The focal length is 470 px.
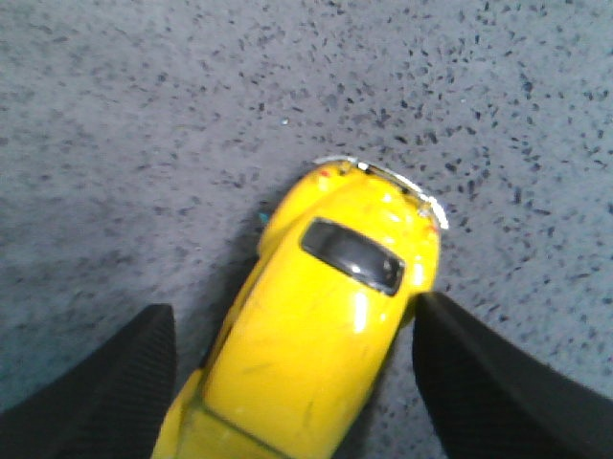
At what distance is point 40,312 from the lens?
15.8 centimetres

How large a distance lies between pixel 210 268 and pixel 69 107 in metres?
0.071

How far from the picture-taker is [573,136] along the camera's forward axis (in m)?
0.133

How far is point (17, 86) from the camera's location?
6.28 inches

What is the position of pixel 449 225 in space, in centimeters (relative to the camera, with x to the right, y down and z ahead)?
(4.2, 0.5, 13.8)

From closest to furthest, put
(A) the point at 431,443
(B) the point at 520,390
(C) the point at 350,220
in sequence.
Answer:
(B) the point at 520,390 < (C) the point at 350,220 < (A) the point at 431,443

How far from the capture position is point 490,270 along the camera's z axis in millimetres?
136

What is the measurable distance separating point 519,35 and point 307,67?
6.2 cm

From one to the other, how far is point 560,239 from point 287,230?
78 mm

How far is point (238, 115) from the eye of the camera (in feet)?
0.484

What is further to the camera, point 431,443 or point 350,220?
point 431,443

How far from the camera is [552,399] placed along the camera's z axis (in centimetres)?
7.0

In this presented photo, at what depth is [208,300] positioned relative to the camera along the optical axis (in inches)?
5.88

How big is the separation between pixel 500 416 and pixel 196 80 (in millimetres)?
124

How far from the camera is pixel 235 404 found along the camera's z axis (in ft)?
0.351

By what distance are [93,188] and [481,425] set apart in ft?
0.433

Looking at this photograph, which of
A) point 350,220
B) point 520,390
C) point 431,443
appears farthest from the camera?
point 431,443

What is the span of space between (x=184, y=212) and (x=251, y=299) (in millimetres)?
52

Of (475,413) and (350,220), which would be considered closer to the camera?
(475,413)

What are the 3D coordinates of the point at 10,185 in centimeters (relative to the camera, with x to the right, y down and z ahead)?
(-10.0, -0.8, 15.9)

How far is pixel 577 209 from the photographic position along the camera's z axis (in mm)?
133

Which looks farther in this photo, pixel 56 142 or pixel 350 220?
pixel 56 142

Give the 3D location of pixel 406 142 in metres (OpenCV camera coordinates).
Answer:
(0.030, -0.020, 0.140)
